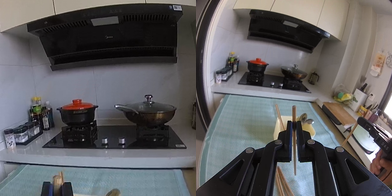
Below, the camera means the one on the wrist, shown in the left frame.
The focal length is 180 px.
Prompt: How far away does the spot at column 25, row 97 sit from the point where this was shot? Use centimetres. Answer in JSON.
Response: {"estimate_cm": 123}

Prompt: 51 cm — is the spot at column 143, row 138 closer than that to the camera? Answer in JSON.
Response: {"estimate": false}

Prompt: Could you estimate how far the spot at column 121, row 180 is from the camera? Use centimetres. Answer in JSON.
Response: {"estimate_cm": 66}

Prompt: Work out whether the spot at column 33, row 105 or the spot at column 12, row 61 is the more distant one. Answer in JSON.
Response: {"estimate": "spot at column 33, row 105"}

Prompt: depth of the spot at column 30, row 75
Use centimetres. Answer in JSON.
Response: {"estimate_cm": 135}

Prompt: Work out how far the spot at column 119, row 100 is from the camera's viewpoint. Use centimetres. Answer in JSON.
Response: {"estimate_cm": 131}

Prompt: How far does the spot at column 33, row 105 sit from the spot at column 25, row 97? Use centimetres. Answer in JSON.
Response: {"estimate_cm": 9}

